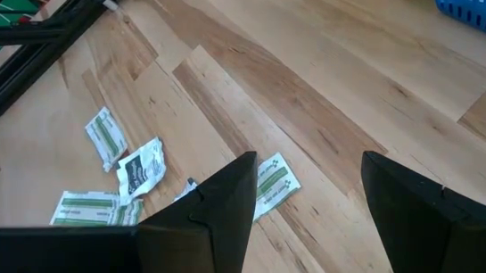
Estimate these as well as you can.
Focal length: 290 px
> From fingertips to the green-and-white strip packet @ [103, 129], what's the distance in mm? Roughly is fine. Leave out the unit.
316
> I want to point straight at the white packet @ [141, 170]. In my camera view, up or down?
down
> To center the gripper on the white packet @ [141, 170], go left or right?
left
